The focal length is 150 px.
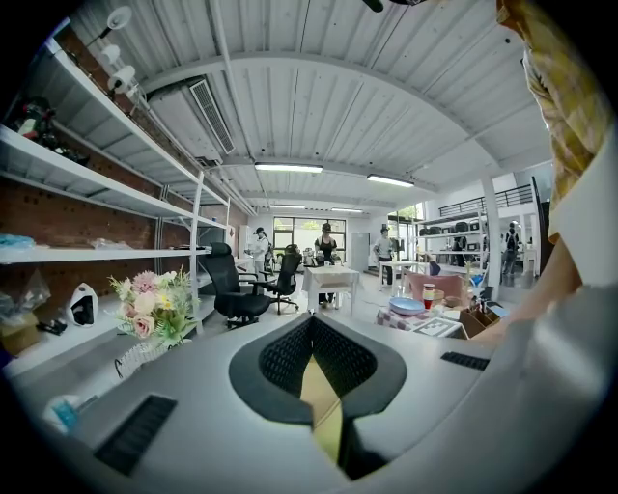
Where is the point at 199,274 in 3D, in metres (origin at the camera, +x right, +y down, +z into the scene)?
(-1.920, 0.507, 2.114)

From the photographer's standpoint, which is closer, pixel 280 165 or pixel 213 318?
pixel 213 318

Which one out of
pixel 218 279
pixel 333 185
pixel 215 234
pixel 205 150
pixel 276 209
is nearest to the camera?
pixel 218 279

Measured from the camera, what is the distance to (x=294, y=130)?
205.8 centimetres

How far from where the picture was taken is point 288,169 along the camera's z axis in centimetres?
257.6

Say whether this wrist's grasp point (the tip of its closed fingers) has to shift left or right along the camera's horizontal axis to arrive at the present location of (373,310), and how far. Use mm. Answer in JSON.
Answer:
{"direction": "right", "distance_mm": 1154}

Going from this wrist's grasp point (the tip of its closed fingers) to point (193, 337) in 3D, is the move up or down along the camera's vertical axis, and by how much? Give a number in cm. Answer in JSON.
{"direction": "down", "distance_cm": 109.2}

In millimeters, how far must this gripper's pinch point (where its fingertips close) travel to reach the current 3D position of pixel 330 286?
1758

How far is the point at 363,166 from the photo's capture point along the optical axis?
312.0cm

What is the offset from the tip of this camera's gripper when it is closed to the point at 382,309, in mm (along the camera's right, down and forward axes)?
(499, 410, 833)

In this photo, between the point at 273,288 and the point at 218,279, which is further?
the point at 273,288

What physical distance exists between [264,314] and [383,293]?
287.6 centimetres

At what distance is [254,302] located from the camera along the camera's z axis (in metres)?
1.585

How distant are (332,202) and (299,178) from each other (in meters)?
1.624

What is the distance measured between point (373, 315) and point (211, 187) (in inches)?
172.74

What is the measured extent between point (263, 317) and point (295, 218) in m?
3.715

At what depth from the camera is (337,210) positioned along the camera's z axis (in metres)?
5.295

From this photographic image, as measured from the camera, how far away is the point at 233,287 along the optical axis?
1706mm

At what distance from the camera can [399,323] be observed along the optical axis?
2.448 feet

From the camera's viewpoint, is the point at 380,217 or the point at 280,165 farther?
the point at 380,217

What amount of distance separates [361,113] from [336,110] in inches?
14.60

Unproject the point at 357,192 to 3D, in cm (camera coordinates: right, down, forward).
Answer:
(156.0, -179.6, 473.1)

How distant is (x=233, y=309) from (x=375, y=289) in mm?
3615

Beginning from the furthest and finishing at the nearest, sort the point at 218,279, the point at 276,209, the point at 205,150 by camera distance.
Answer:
the point at 276,209, the point at 205,150, the point at 218,279

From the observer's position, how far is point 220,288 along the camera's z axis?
4.895 ft

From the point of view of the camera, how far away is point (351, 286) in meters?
1.859

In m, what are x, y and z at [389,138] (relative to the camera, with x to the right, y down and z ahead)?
(1.377, -1.898, 2.087)
